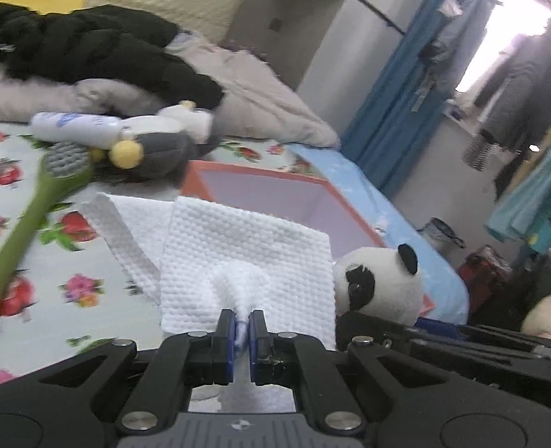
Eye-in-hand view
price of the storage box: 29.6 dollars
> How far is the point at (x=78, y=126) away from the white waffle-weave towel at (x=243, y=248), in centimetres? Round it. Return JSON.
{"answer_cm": 50}
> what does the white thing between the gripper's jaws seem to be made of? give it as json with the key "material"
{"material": "fabric"}
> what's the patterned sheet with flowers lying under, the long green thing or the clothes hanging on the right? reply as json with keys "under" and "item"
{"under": "long green thing", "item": "floral sheet"}
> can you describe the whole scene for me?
a black gripper is holding a white textured cloth in front of an open orange box on a bed with a floral sheet. there are plush toys around the box and rumpled bedding, some of it dark, towards the back. clothes seem to be hanging on the right side of the room.
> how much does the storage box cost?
the storage box costs 29.6 dollars.
